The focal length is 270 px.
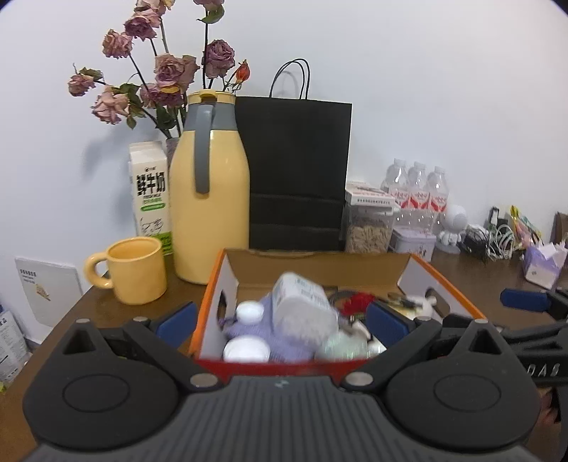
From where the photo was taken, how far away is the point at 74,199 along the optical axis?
0.622 meters

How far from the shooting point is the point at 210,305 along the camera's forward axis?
0.275 metres

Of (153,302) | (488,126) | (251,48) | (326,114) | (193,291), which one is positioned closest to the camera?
(153,302)

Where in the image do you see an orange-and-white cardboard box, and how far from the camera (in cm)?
(319, 270), 42.9 cm

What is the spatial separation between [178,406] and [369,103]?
26.92 inches

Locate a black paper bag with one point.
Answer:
(298, 174)

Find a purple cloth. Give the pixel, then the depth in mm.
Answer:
(284, 341), 258 mm

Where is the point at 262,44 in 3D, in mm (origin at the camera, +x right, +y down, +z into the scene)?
(-48, -462, 513)

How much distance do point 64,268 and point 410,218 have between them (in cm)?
110.7

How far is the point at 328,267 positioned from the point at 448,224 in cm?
44.2

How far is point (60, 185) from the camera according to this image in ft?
1.979

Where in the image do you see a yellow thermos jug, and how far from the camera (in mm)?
[209,199], 382 mm

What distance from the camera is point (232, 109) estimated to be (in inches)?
15.29

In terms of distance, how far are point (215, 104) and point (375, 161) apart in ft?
1.408

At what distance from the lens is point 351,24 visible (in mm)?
491

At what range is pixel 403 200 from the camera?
1.989 ft

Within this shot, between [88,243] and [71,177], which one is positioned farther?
[88,243]

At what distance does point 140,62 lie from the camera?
19.74 inches

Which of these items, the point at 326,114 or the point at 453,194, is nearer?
the point at 326,114

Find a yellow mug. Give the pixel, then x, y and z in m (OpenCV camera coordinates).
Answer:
(136, 270), at (-0.209, 0.047, 0.340)

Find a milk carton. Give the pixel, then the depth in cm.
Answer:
[151,192], 46.4 cm

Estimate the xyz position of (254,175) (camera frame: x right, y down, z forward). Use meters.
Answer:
(-0.056, -0.127, 0.527)

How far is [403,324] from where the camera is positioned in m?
0.102
